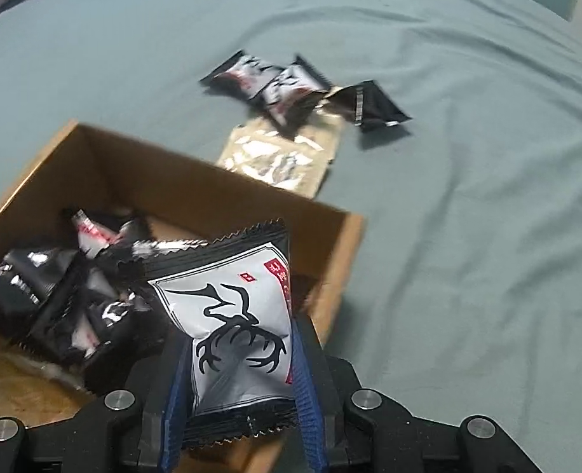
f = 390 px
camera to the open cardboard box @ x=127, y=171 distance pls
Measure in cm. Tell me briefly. It's about 21.6 cm away.
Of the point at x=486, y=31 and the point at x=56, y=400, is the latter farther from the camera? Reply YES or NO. NO.
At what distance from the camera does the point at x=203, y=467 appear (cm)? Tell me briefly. Somewhere near 12.6 cm.
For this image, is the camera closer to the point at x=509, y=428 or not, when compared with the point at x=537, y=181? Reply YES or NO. YES.
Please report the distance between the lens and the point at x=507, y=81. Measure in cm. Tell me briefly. I'd say 39.0 cm.
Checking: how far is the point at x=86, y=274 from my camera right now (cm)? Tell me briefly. Approximately 16.2 cm.
